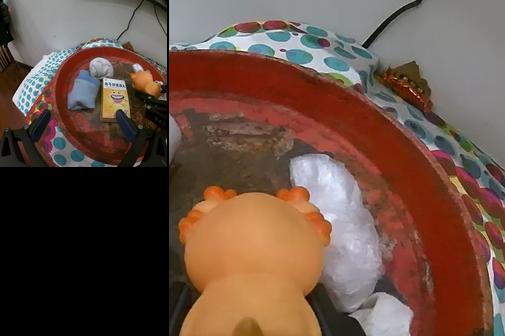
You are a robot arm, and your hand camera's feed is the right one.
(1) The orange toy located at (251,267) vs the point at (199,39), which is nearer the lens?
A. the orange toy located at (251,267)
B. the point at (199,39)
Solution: A
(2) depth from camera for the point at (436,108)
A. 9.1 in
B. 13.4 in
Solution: B
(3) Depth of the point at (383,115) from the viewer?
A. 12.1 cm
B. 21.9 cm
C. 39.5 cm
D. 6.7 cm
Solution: B
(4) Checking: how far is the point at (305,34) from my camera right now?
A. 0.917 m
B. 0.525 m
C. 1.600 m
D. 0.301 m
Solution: D
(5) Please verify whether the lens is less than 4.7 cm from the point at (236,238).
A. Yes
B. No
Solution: B
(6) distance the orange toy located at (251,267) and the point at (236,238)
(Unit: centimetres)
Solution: 1.1 cm
